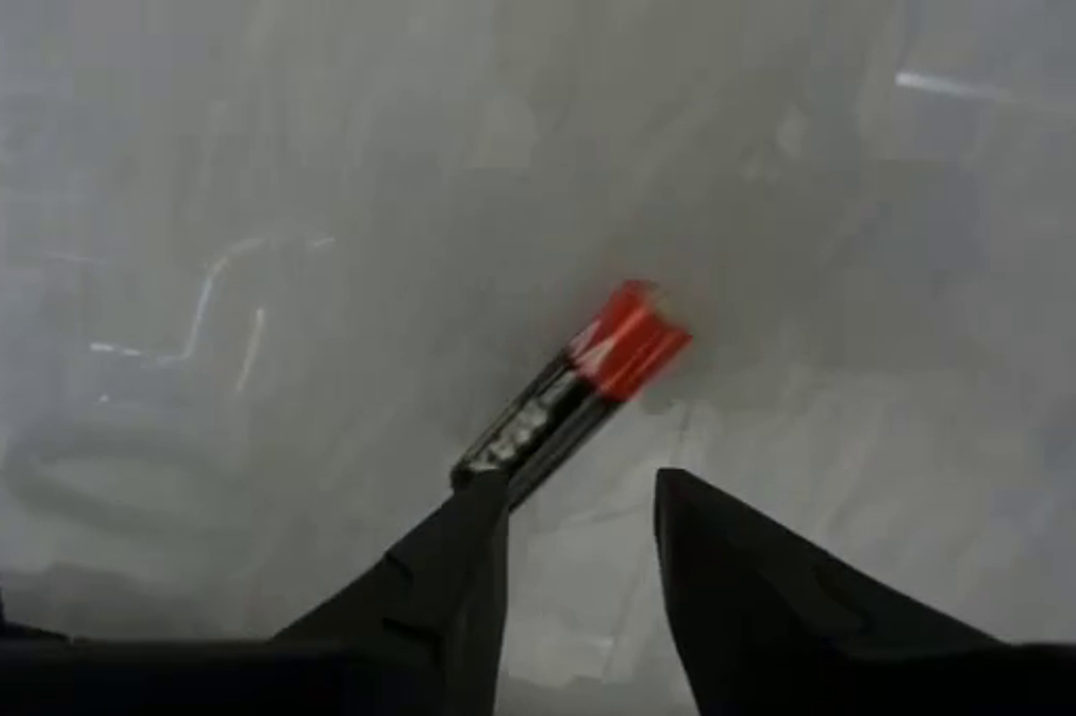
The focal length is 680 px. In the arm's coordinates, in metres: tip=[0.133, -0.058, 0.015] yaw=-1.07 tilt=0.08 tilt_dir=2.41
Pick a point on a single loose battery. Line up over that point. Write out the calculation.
Single loose battery: at (570, 394)
Going straight down, the gripper lands at: (575, 470)
Gap right in the image ≈ -0.001 m
Gap up in the image ≈ 0.014 m
Image right, in the arm's axes = (cos(yaw), sin(yaw)) = (cos(-1.07), sin(-1.07)) = (0.480, -0.877)
Image up, in the arm's axes = (-sin(yaw), cos(yaw)) = (0.877, 0.480)
Move = gap right * image right + gap up * image up = -0.001 * (0.480, -0.877) + 0.014 * (0.877, 0.480) = (0.012, 0.008) m
Target = tip + move = (0.133, -0.058) + (0.012, 0.008) = (0.145, -0.050) m
Length of the move = sqrt(0.012^2 + 0.008^2) = 0.014 m
Lined up before the move (within 0.02 m)? 0.014 < 0.02, so yes
